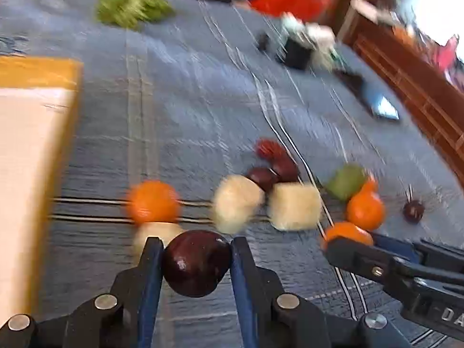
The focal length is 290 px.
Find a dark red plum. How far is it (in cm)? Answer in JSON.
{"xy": [196, 262], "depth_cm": 10.7}
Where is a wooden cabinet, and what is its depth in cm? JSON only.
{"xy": [431, 96], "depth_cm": 78.1}
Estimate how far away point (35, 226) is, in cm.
13.3
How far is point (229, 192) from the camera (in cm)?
19.5
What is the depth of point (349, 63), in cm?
55.9
